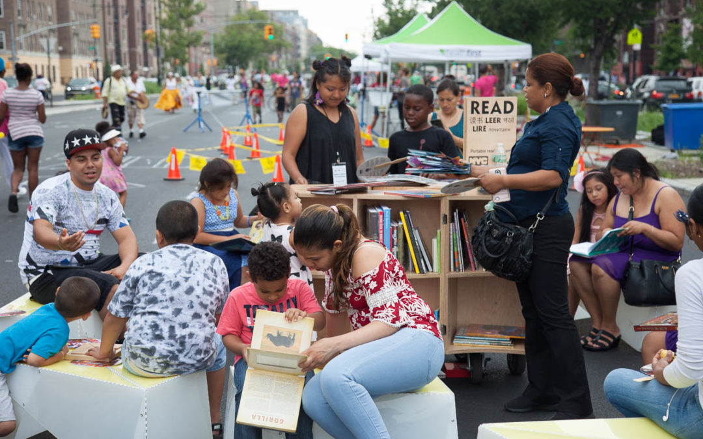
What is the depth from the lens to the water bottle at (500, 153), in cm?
521.7
